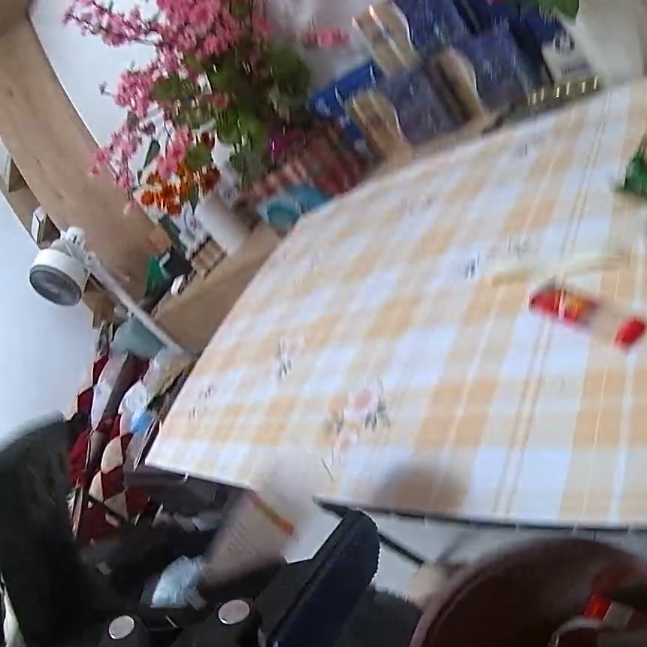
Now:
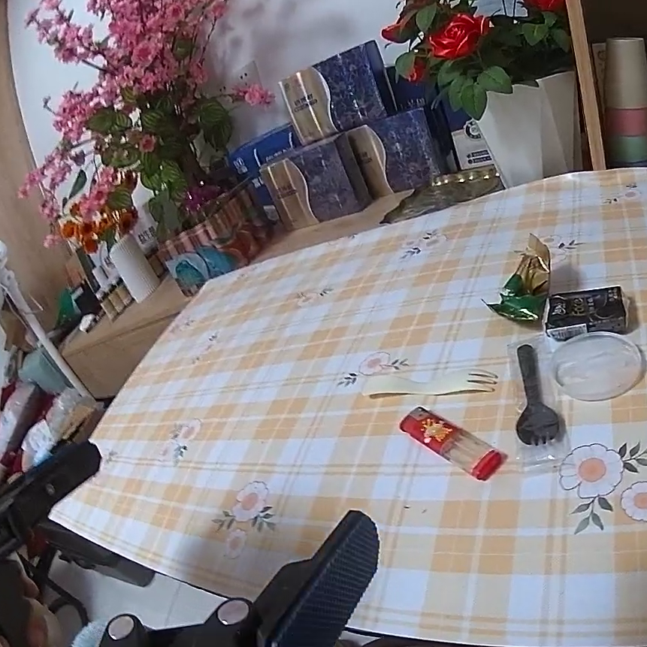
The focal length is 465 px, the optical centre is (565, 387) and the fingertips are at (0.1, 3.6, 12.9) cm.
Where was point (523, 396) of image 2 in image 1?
out of view
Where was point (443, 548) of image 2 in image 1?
[587, 421]
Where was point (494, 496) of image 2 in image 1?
[641, 364]
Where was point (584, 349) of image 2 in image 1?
out of view
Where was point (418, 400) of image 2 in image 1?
[547, 278]
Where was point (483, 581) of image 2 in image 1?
[634, 451]
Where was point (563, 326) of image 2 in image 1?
out of view
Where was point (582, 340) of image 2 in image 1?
out of view
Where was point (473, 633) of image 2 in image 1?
[624, 511]
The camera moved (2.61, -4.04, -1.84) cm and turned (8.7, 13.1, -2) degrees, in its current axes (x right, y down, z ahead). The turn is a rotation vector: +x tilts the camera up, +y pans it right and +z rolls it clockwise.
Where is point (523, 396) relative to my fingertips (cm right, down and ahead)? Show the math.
Same point in image 1: out of view, so can't triangulate
Depth ≈ 33.6 cm
Right of the camera = (x - centre x) * depth / focal length = (523 - 565) * 33.6 / 465 = -3.0 cm
Down from the camera = (y - centre y) * depth / focal length = (396 - 387) * 33.6 / 465 = 0.7 cm
Offset = (right, down, depth) - fingertips = (-3.0, 0.7, 33.6) - (0.1, 3.6, 12.9) = (-3.1, -2.9, 20.7) cm
Would closing now pinch that exact spot? no
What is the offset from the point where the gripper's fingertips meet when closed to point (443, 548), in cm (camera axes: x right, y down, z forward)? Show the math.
Same point in image 1: (587, 421)
Lens distortion: too large to triangulate
Depth ≈ 25.6 cm
Right of the camera ≈ -7.2 cm
Down from the camera ≈ 9.6 cm
Offset = (right, down, depth) - fingertips = (-7.2, 9.6, 25.6) - (0.1, 3.6, 12.9) = (-7.3, 6.0, 12.7) cm
Would closing now pinch that exact spot? no
